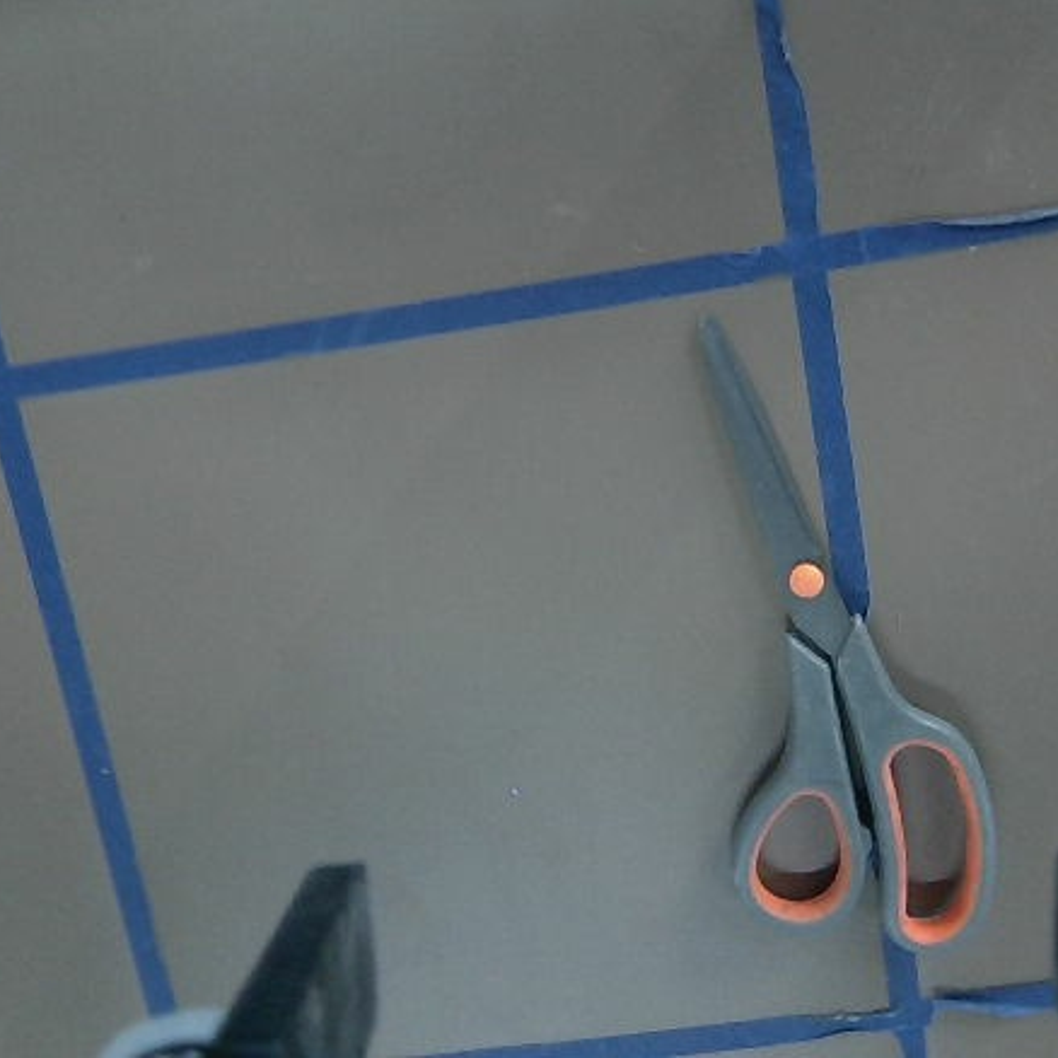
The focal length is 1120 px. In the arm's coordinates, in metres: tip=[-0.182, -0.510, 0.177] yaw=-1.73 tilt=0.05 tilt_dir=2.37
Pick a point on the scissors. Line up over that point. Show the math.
Scissors: pixel (868, 766)
Spot straight below the gripper: (686, 592)
Offset right in the picture ≈ 0.051 m
Offset up in the picture ≈ -0.049 m
Picture right, in the arm's axes = (cos(yaw), sin(yaw)) = (cos(-1.73), sin(-1.73)) = (-0.159, -0.987)
Picture up, in the arm's axes = (-sin(yaw), cos(yaw)) = (0.987, -0.159)
Move = offset right · picture right + offset up · picture up = 0.051 · (-0.159, -0.987) + (-0.049) · (0.987, -0.159) = (-0.056, -0.043) m
New position = tip + move = (-0.182, -0.510) + (-0.056, -0.043) = (-0.238, -0.553) m
Length of the move = √((-0.056)² + (-0.043)²) = 0.071 m
Lined up before the move (within 0.02 m)? 0.071 ≥ 0.02, so no
